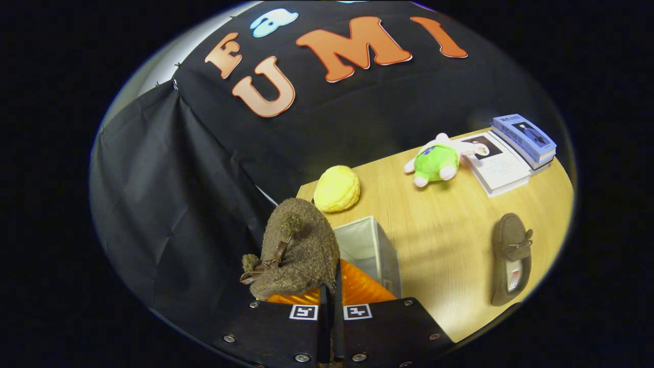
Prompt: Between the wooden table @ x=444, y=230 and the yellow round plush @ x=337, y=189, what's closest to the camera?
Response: the wooden table

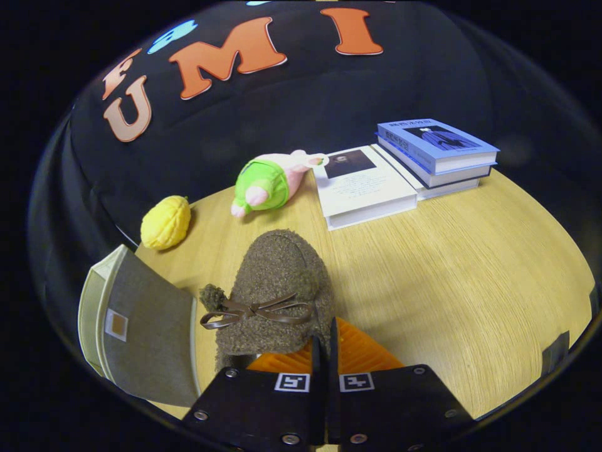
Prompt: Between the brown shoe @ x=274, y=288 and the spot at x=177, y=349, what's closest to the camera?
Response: the brown shoe @ x=274, y=288

